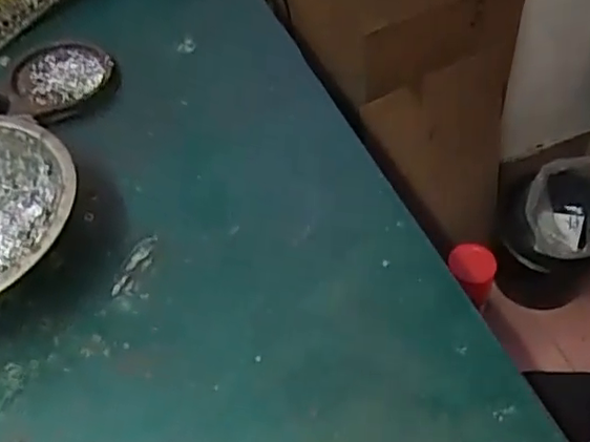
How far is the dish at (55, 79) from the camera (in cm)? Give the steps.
Edge pixels: (9, 89), (114, 62)
Actual span ~ 7.0 cm
Span in the image = sqrt((114 - 9)**2 + (89 - 62)**2) = 108 px
Focal length ~ 640 px
Distance = focal length * actual span / span in the image = 640 * 7.0 / 108 = 41.5 cm
